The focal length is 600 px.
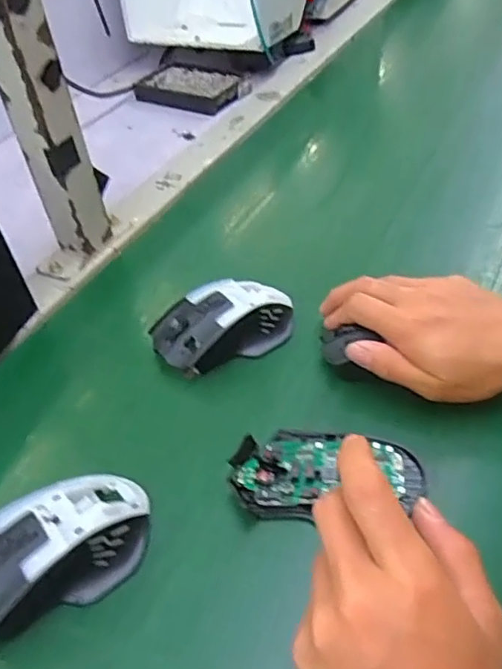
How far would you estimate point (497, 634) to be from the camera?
0.225 m

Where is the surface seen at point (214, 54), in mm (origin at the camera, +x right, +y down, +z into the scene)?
(-47, -383, 851)

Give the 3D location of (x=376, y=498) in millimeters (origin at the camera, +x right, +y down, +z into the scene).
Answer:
(51, 66, 233)

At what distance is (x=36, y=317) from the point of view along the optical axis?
1.666 ft

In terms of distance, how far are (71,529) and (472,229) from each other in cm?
43.8

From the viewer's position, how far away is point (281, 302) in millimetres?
475

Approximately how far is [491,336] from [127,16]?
781 mm

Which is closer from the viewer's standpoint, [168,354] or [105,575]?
[105,575]

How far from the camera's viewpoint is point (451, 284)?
1.315 ft

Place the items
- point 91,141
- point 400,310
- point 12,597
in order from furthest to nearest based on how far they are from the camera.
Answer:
point 91,141 → point 400,310 → point 12,597

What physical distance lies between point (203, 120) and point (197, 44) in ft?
0.530

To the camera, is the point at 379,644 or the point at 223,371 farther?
the point at 223,371

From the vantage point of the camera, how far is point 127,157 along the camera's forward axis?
747 millimetres

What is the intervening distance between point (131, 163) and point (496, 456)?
0.552 m

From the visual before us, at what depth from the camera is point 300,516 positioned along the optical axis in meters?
0.348

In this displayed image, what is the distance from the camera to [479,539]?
331 mm

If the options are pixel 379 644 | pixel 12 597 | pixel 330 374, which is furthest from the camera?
pixel 330 374

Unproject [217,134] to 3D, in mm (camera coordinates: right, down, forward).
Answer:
(-38, -239, 739)

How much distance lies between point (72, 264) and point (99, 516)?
29.6cm

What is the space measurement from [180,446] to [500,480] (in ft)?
0.687

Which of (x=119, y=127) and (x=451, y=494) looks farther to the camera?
(x=119, y=127)

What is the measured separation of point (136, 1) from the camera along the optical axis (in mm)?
903

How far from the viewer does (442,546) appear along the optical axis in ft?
0.825
